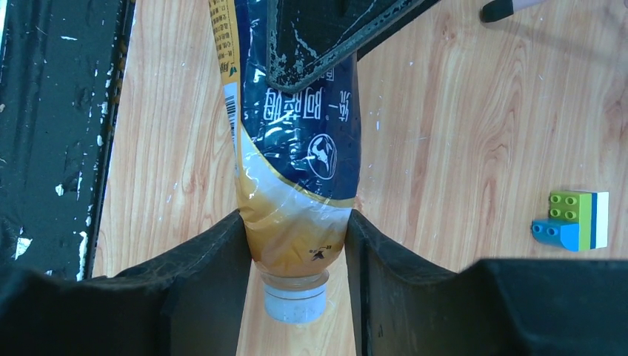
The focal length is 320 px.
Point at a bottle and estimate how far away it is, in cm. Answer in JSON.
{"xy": [295, 131], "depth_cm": 11.2}
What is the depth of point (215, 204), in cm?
25.4
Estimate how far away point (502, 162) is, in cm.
34.7
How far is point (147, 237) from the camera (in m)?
0.239
